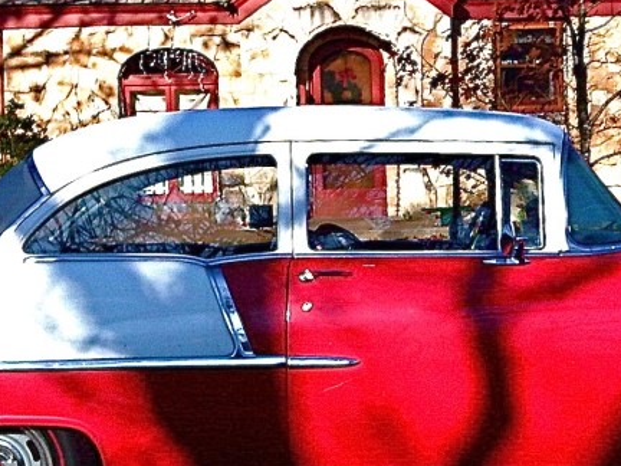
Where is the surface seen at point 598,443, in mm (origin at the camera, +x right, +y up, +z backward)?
(1101, -803, -5337)

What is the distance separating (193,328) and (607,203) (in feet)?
5.84

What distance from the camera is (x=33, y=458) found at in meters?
5.38

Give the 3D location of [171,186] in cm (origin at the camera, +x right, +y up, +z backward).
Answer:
(-55, 19, -558)

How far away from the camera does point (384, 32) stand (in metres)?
16.5

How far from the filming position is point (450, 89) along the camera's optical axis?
40.4 ft

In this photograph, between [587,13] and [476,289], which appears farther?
[587,13]

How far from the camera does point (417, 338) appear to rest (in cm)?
529

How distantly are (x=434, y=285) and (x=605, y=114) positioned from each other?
11800 mm

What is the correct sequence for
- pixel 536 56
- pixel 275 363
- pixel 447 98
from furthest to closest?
pixel 447 98
pixel 536 56
pixel 275 363

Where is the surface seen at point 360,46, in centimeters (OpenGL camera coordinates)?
(61, 229, -1711)

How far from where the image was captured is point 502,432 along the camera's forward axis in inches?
209

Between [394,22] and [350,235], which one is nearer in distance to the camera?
[350,235]

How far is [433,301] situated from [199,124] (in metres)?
1.19

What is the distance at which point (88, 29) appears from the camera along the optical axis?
1740 cm

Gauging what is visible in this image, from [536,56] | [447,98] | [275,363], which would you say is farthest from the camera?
[447,98]

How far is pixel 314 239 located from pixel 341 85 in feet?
39.0

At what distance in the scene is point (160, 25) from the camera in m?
17.3

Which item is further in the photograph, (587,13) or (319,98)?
(319,98)

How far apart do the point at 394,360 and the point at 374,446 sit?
34 cm

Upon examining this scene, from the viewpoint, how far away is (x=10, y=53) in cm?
1755

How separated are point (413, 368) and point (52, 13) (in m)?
13.1

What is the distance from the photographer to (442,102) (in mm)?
16687
